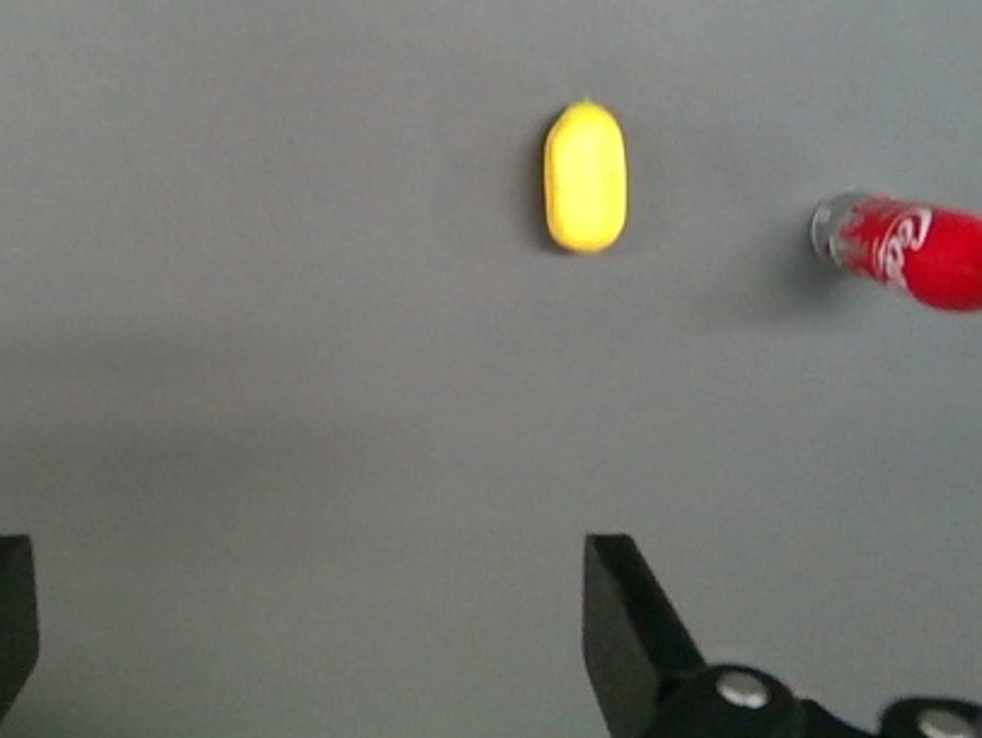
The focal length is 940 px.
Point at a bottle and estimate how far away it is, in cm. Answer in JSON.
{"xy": [956, 262], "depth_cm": 44.6}
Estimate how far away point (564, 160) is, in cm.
52.9
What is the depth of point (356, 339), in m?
0.594
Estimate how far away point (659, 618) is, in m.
0.111
